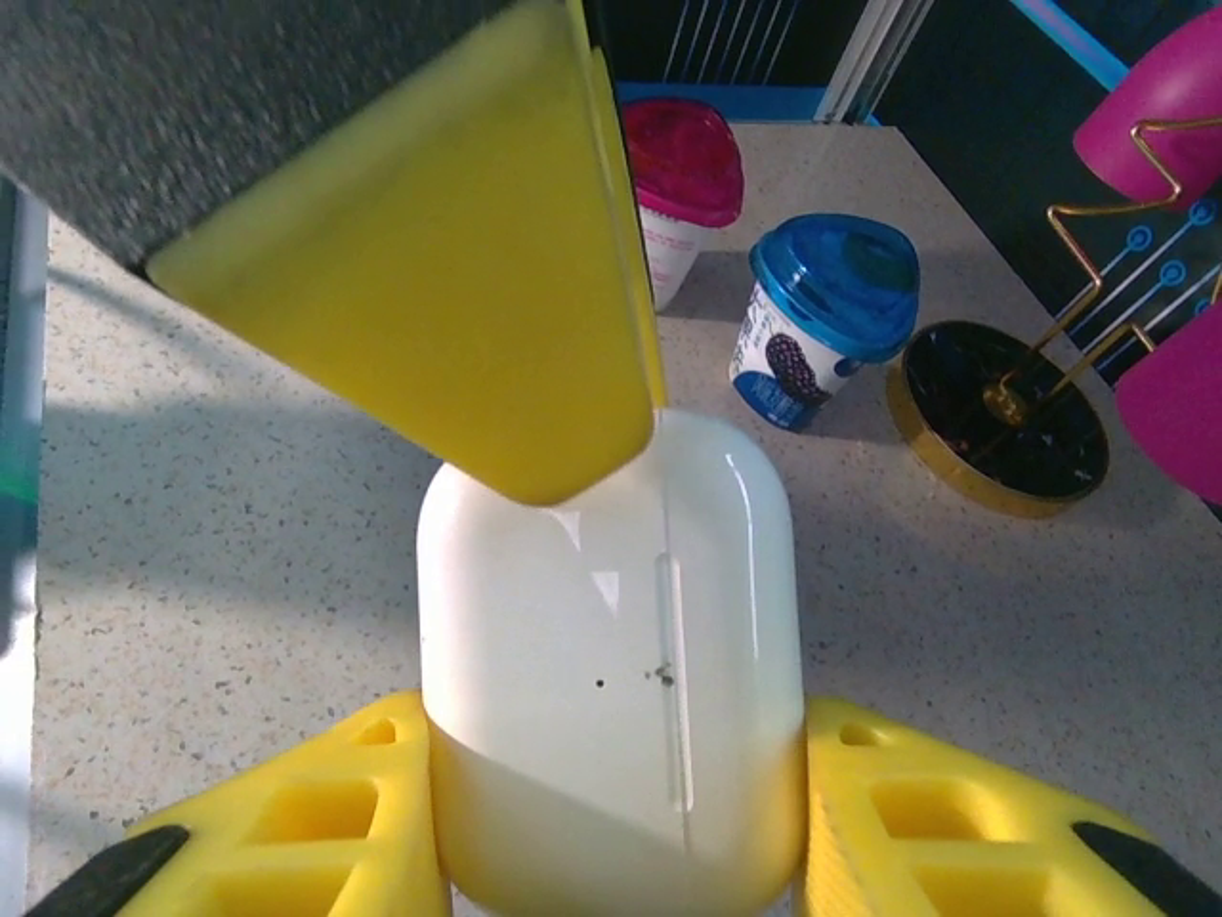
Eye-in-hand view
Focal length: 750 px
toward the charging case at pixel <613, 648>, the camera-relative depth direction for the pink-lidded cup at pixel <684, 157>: closer
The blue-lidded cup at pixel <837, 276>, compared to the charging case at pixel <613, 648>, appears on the right side in the image.
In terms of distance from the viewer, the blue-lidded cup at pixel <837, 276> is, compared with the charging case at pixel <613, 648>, farther.
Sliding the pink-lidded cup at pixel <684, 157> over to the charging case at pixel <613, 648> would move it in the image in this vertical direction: down.
